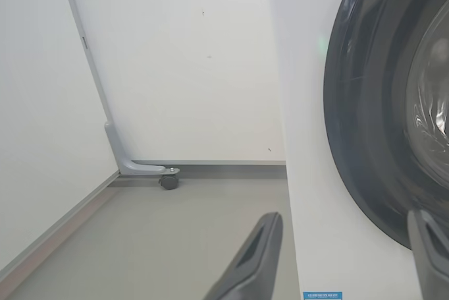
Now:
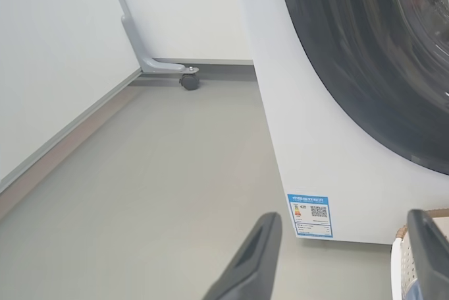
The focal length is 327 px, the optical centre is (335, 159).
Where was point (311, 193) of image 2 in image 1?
[326, 289]
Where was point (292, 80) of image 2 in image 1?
[321, 195]
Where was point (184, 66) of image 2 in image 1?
[165, 167]
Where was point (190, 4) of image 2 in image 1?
[178, 111]
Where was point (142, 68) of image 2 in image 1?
[120, 171]
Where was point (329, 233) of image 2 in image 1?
out of view
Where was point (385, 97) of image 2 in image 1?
[403, 206]
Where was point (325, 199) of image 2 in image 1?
[339, 294]
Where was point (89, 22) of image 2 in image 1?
[74, 130]
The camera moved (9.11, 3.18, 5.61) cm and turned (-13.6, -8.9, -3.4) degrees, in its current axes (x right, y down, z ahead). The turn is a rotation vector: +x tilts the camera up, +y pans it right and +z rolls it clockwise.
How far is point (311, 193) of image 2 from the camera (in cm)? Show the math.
Same point in image 1: (326, 289)
Lens distortion: small
Corrected for the turn = (326, 289) rotated by (13.6, 8.9, 3.4) degrees = (371, 207)
Disparity in x = 371 - 311 = 60 px
Pixels from centre = 371 - 335 = 36 px
Depth = (focal length * move right - pixels from centre * move ahead) / disparity = (327 * 9.11 - 36 * 5.61) / 60 = (2978.97 - 201.96) / 60 = 2777.01 / 60 = 46.3 cm
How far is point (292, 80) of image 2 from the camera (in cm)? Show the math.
Same point in image 1: (321, 195)
Lens distortion: small
Corrected for the turn = (321, 195) rotated by (13.6, 8.9, 3.4) degrees = (372, 118)
Disparity in x = 372 - 292 = 80 px
Pixels from centre = 372 - 335 = 37 px
Depth = (focal length * move right - pixels from centre * move ahead) / disparity = (327 * 9.11 - 37 * 5.61) / 80 = (2978.97 - 207.57) / 80 = 2771.4 / 80 = 34.6 cm
